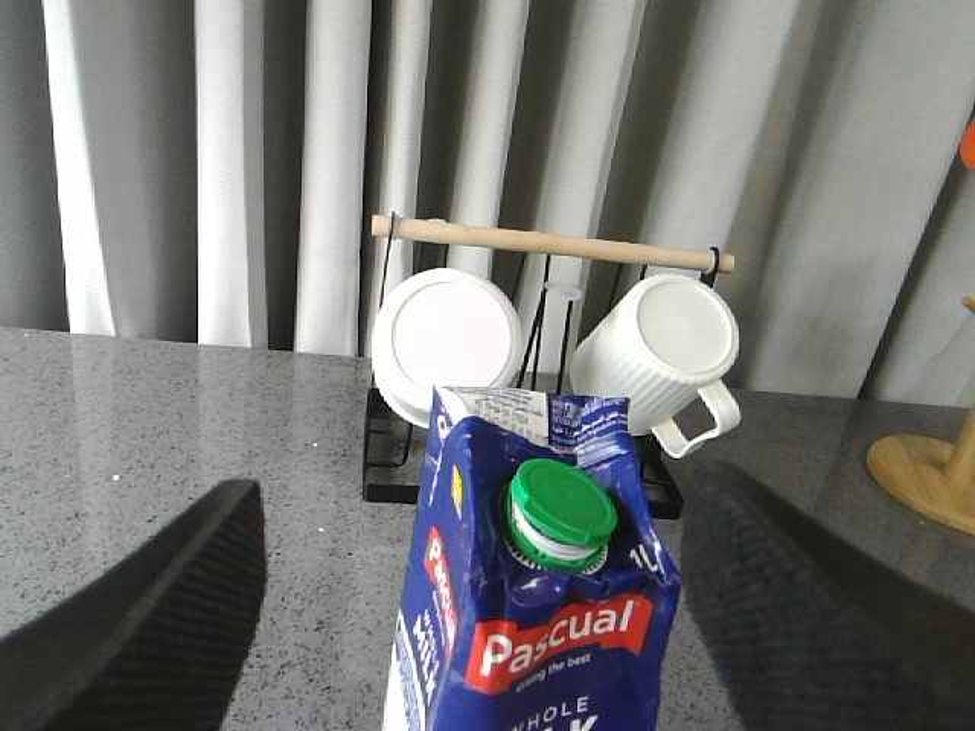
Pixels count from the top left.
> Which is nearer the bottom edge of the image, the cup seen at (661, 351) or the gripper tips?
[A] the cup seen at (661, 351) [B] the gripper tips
B
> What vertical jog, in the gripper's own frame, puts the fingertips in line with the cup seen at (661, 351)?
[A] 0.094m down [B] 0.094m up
A
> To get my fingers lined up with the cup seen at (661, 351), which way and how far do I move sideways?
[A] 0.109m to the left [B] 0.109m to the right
B
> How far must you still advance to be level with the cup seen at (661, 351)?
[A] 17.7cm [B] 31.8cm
B
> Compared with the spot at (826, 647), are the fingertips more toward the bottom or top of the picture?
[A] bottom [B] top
B
